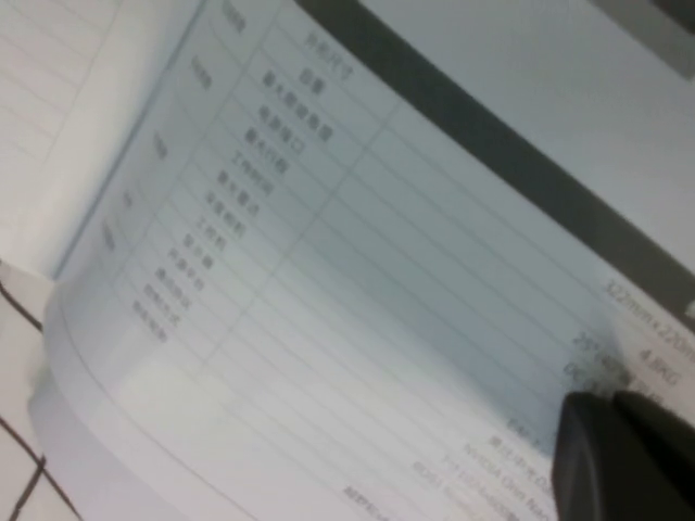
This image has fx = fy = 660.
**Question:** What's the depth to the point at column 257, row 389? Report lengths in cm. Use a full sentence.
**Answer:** The range from the camera to the point at column 257, row 389 is 13.6 cm.

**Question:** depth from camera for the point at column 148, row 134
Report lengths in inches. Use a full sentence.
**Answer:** Looking through the camera, the point at column 148, row 134 is about 5.8 in away.

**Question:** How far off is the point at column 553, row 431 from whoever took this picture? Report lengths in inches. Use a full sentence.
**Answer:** In camera coordinates, the point at column 553, row 431 has a depth of 4.5 in.

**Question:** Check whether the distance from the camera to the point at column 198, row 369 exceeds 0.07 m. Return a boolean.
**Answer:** True

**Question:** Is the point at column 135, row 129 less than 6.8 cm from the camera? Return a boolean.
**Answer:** False

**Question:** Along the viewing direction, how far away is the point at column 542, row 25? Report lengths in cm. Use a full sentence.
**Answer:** The distance between the lens and the point at column 542, row 25 is 10.0 cm.

